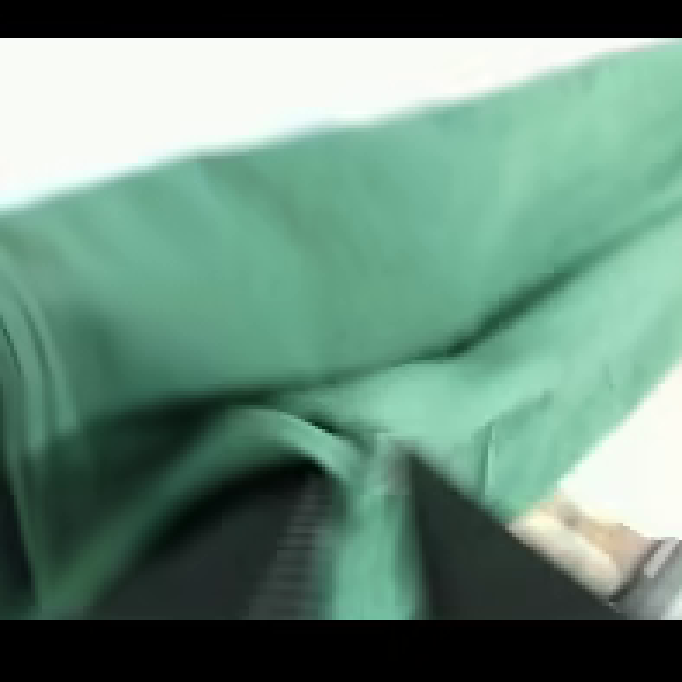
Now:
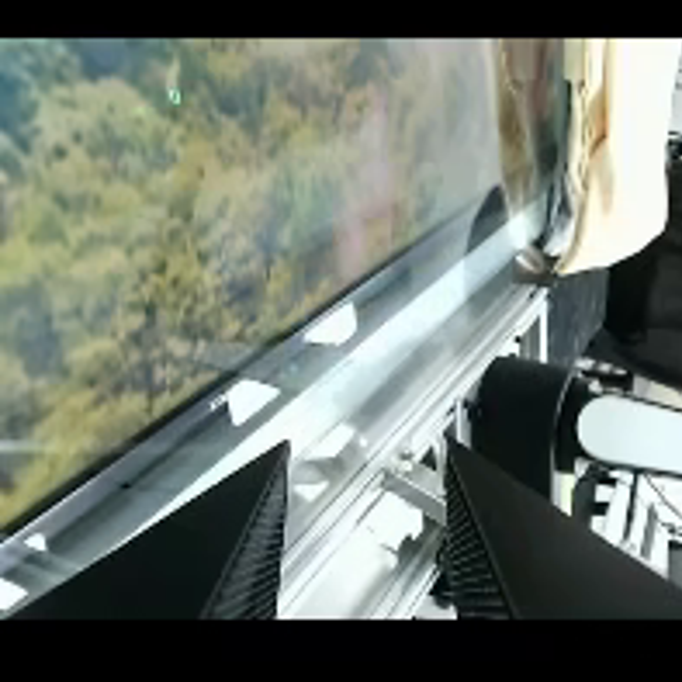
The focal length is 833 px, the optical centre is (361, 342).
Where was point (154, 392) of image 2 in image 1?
out of view
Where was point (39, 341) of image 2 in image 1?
out of view
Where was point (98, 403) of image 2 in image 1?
out of view
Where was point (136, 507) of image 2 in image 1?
out of view
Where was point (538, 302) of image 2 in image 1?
out of view
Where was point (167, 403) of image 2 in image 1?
out of view
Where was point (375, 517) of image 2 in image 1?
out of view
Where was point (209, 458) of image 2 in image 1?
out of view
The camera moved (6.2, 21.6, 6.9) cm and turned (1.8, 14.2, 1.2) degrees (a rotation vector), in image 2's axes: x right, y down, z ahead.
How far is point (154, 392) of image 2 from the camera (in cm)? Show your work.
Match in image 1: out of view, so can't triangulate
Depth by eye ≈ 38.2 cm
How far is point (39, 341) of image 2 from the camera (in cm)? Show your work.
Match in image 1: out of view, so can't triangulate
Depth by eye ≈ 31.9 cm
